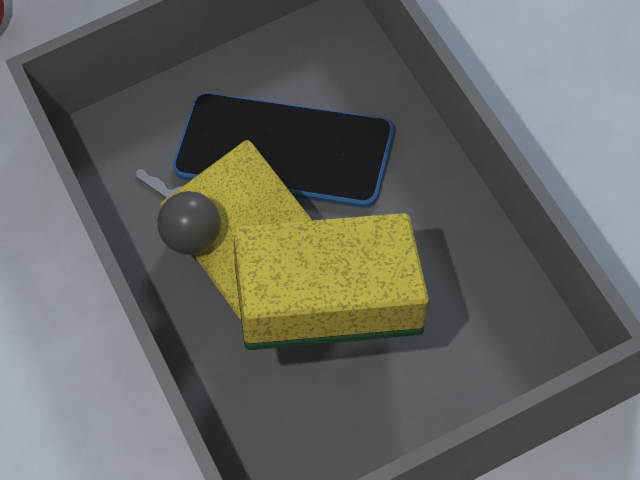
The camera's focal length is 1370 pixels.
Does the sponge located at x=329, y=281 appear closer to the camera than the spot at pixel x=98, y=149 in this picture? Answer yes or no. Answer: Yes
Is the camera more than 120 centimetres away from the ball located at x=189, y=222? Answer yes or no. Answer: No
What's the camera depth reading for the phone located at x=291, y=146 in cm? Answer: From where the picture was taken, the phone located at x=291, y=146 is about 93.9 centimetres away.
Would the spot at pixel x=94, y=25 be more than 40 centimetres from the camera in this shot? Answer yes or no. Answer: Yes
